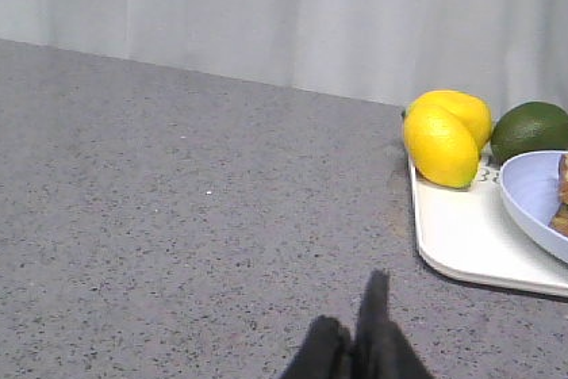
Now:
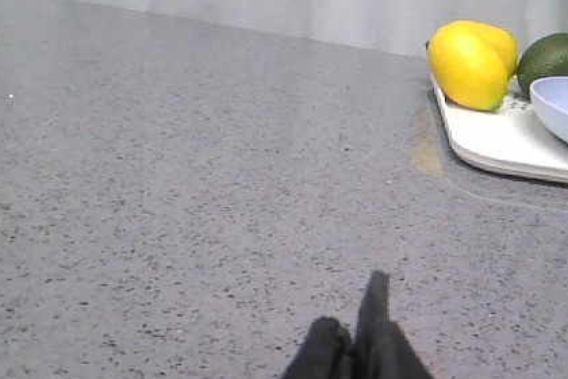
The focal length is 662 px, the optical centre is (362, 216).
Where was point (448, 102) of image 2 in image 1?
[420, 179]
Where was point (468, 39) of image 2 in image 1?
[440, 120]
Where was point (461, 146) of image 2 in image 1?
[428, 255]
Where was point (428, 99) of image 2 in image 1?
[402, 170]
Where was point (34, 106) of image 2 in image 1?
[13, 212]
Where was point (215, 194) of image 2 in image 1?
[184, 330]
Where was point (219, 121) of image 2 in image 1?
[194, 220]
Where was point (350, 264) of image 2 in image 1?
out of view
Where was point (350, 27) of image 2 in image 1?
[332, 74]
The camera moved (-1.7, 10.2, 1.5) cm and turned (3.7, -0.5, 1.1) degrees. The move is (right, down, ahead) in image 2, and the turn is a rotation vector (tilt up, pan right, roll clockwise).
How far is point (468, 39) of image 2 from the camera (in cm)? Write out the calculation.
Match in image 1: (440, 120)
Lens distortion: small
Without the rotation = (440, 120) rotated by (-3.7, 0.5, -1.1) degrees = (444, 162)
Parallax in y = 162 - 39 = 123 px
Pixels from centre = 162 - 216 = -54 px
Depth = (focal length * move down - pixels from centre * move ahead) / parallax = (662 * 10.2 - (-54) * 1.5) / 123 = (6752.4 - (-81)) / 123 = 6833.4 / 123 = 55.6 cm
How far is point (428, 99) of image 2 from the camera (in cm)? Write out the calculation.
Match in image 1: (402, 170)
Lens distortion: small
Without the rotation = (402, 170) rotated by (-3.7, 0.5, -1.1) degrees = (407, 212)
Parallax in y = 212 - 99 = 113 px
Pixels from centre = 212 - 216 = -4 px
Depth = (focal length * move down - pixels from centre * move ahead) / parallax = (662 * 10.2 - (-4) * 1.5) / 113 = (6752.4 - (-6)) / 113 = 6758.4 / 113 = 59.8 cm
